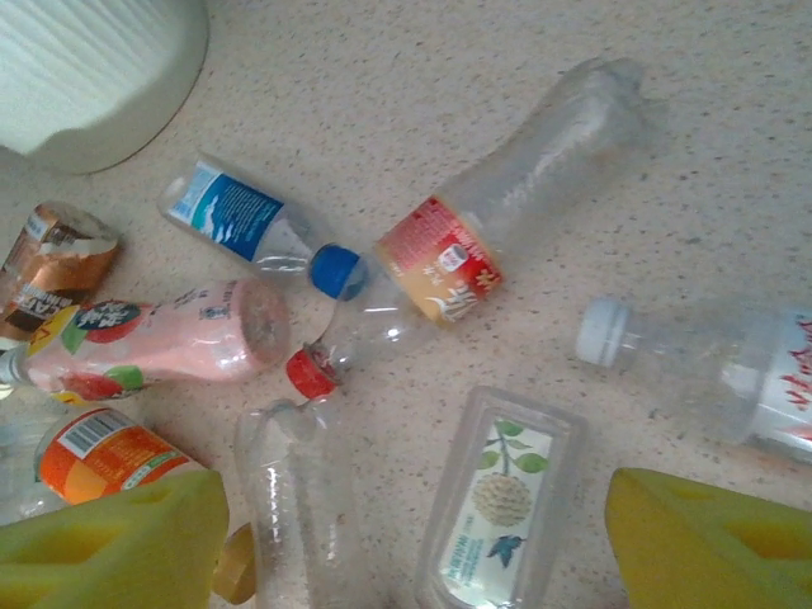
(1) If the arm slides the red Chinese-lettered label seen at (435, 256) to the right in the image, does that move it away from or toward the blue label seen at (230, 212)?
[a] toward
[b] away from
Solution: b
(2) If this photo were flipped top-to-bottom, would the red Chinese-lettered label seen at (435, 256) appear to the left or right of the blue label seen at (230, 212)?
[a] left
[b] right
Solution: b
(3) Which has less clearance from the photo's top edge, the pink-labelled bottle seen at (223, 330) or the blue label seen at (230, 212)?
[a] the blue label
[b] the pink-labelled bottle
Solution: a
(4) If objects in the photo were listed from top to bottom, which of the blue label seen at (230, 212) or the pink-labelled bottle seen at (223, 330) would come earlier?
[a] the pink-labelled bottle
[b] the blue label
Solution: b
